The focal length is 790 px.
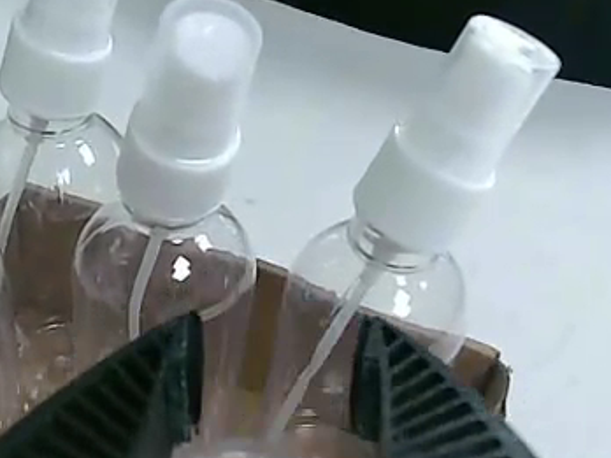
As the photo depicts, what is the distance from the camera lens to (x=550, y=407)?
267 millimetres

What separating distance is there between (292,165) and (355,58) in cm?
10.4

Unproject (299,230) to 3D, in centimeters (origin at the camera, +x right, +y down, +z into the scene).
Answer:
(-0.2, 0.1, 31.2)

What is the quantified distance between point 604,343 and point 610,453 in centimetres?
4.8

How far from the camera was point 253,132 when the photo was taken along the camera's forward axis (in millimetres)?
355

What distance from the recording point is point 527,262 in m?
0.320

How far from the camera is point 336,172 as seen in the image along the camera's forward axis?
343 mm

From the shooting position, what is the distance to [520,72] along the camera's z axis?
0.439 ft

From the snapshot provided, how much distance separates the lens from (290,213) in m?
0.318

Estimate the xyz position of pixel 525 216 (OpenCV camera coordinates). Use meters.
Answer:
(0.093, -0.005, 0.341)

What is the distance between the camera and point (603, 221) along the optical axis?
0.348 meters

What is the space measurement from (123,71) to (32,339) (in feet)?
0.553

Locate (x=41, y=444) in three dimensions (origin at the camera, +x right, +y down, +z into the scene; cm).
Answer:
(-3.2, 2.6, 9.4)

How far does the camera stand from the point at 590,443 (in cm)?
26.0

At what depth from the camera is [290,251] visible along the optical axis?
301 mm
